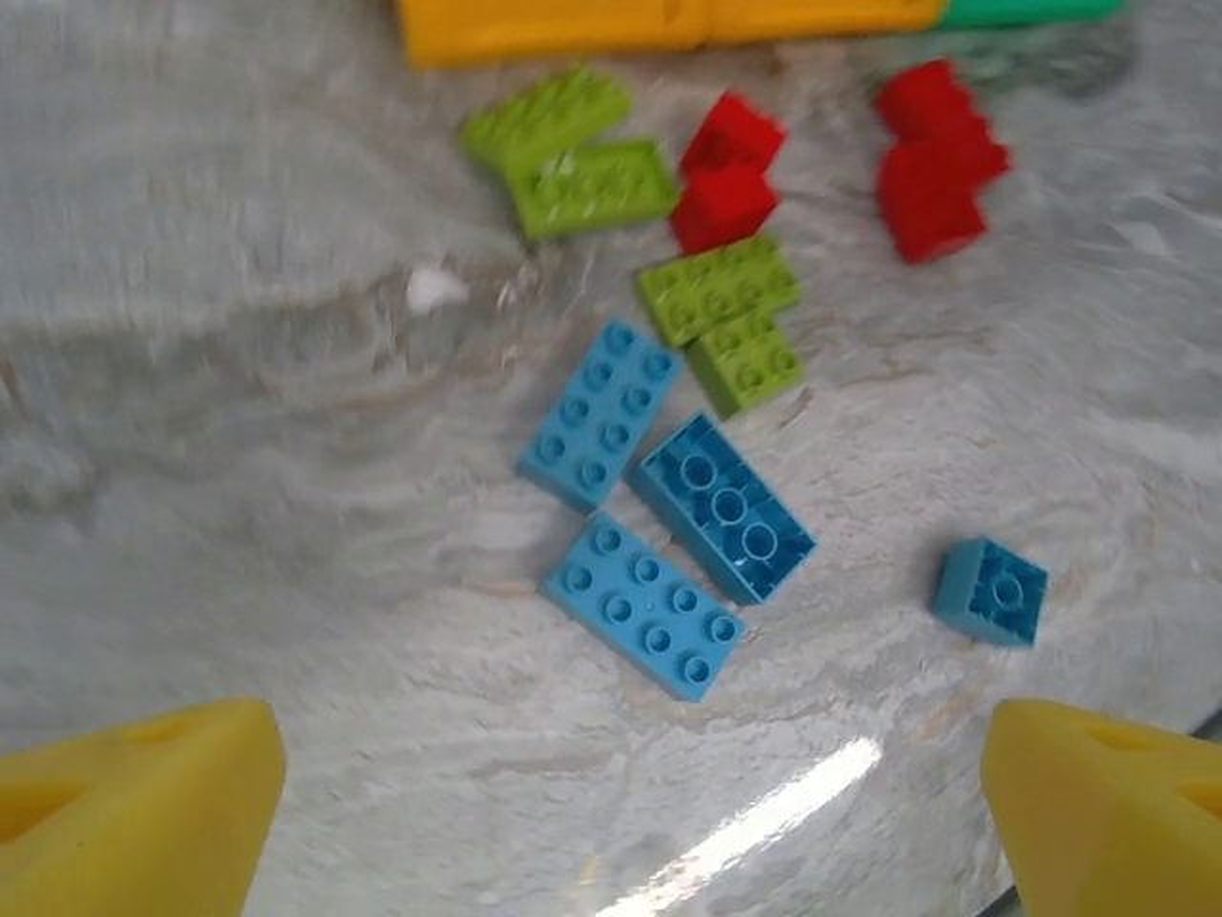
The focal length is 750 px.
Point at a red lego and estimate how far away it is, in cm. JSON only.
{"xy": [736, 134], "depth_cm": 29.1}
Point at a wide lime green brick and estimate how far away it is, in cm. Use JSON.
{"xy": [694, 295], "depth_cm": 29.1}
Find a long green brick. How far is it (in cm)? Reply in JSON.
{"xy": [569, 106], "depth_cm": 28.5}
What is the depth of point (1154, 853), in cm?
6.4
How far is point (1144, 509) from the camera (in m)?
0.34
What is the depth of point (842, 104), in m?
0.35
